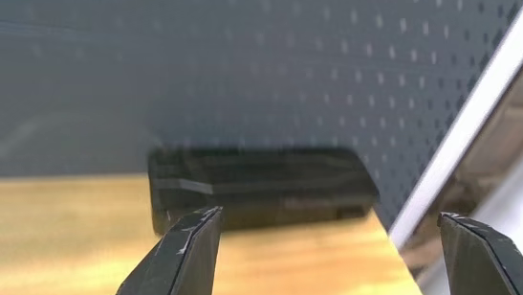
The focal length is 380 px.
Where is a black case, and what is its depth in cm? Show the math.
Location: (258, 187)
Edge pixels: (150, 191), (373, 181)
Size in pixels = sqrt((373 - 150)**2 + (191 - 181)**2) = 223 px
Real size ~ 19.9 cm
Distance = focal length * real size / size in pixels = 380 * 19.9 / 223 = 33.9 cm
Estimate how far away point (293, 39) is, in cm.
30.0
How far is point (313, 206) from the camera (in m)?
0.33
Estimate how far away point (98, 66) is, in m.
0.27
